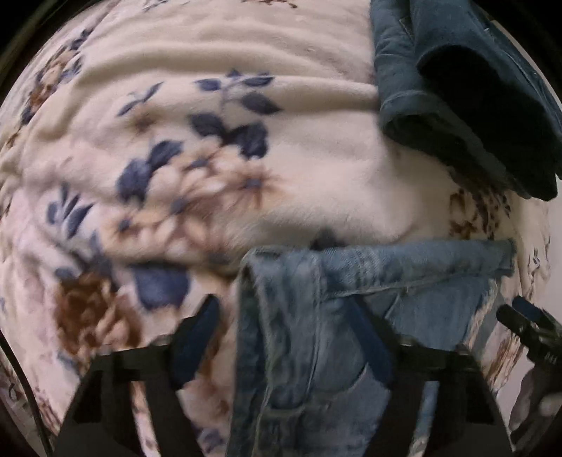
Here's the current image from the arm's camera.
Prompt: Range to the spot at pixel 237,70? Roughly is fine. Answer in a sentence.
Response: From the viewpoint of this photo, the spot at pixel 237,70 is 143 mm away.

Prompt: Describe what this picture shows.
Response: A wrist-camera view shows dark gripper fingers above a blue denim garment on cream fabric with a floral print, with another folded dark blue cloth item at the top right and part of another gripper at the right edge.

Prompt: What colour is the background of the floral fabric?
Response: Cream or pale beige

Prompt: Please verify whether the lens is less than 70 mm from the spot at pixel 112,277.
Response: no

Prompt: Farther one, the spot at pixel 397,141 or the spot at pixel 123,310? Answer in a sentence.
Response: In this photo, of the spot at pixel 397,141 and the spot at pixel 123,310, the more distant one is the spot at pixel 397,141.

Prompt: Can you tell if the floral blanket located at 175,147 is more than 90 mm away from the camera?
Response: yes

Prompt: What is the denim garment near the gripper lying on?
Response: It is lying on a floral fabric.

